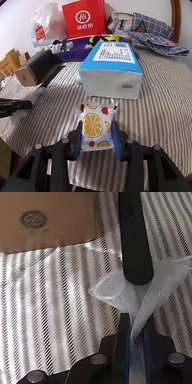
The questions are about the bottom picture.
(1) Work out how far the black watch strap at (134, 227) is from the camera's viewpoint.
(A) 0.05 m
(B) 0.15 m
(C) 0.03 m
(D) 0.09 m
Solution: (B) 0.15 m
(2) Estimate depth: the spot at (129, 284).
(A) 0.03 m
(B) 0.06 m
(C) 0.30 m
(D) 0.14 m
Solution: (D) 0.14 m
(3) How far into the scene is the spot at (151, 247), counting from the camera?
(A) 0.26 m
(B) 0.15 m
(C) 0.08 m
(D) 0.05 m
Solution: (B) 0.15 m
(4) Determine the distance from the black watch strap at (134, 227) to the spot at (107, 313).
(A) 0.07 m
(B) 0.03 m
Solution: (A) 0.07 m
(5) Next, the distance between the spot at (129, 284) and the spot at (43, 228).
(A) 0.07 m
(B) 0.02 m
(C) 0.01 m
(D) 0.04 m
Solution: (A) 0.07 m
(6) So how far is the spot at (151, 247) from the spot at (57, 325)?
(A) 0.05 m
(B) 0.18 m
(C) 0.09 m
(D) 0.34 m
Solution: (C) 0.09 m
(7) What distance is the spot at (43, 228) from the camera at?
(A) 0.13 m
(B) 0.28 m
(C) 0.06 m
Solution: (A) 0.13 m
